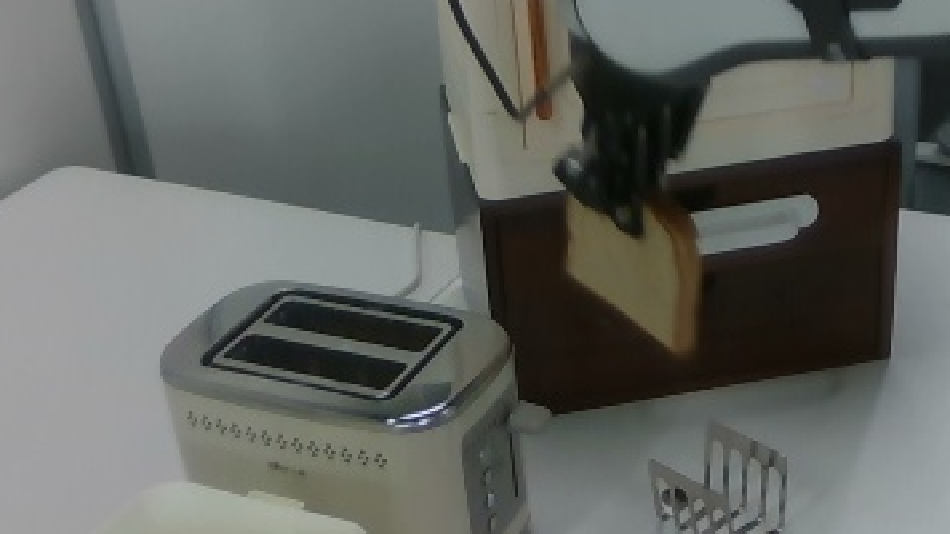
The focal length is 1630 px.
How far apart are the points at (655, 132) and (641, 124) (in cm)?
3.4
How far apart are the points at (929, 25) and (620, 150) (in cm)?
32.5
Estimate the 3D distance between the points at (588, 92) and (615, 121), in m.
0.025
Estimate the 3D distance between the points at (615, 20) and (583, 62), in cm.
18.5
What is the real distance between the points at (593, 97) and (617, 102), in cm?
1.6
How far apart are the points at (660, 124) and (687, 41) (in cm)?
25.1
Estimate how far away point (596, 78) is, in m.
0.974
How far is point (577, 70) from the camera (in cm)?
98.7
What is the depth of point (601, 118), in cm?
99.4
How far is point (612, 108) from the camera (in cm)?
98.4
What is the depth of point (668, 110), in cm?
102.4
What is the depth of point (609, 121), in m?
0.996
